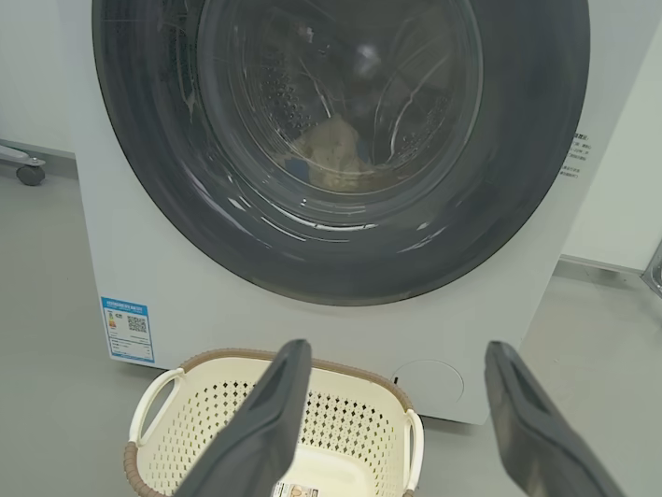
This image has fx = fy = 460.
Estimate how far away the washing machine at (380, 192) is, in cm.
54.0
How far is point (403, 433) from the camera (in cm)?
53.8
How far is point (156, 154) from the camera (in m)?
0.491
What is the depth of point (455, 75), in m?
0.467
